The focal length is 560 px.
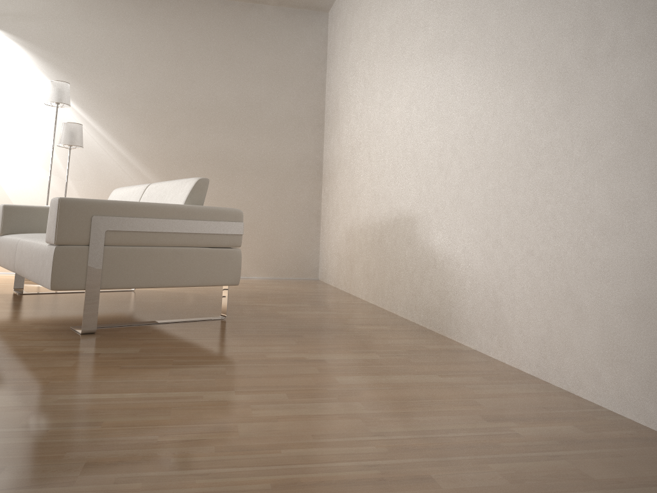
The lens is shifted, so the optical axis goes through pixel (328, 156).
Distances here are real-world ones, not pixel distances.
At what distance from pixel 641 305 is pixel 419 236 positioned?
1.60m

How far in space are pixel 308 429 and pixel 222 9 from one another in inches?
198

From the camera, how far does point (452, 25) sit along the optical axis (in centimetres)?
282

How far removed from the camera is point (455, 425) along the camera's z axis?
1.41 metres

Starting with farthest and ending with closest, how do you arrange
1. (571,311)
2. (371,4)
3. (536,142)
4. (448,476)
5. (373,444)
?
1. (371,4)
2. (536,142)
3. (571,311)
4. (373,444)
5. (448,476)

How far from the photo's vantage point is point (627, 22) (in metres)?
1.62

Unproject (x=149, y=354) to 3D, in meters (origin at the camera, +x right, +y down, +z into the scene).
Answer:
(-0.66, 0.73, 2.07)

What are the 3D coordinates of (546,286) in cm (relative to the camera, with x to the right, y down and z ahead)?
(74, 44, 191)

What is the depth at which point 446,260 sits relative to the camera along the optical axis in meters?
2.71

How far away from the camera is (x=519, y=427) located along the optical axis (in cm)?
141

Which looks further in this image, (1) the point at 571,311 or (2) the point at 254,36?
(2) the point at 254,36

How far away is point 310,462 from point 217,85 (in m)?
4.82

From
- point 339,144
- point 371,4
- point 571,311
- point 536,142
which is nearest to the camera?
point 571,311

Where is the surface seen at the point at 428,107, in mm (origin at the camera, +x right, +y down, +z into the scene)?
(545, -268, 3068)

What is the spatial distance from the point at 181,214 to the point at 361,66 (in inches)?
90.2

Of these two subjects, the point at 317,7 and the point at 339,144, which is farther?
the point at 317,7

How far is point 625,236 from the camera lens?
5.16 ft

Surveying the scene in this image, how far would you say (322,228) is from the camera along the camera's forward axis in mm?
5618

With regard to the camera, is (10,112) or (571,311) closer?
(571,311)

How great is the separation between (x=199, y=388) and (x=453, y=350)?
1.15 metres

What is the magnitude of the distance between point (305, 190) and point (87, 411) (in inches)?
170

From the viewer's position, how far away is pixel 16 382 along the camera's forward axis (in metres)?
1.64

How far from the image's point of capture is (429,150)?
3.01 m
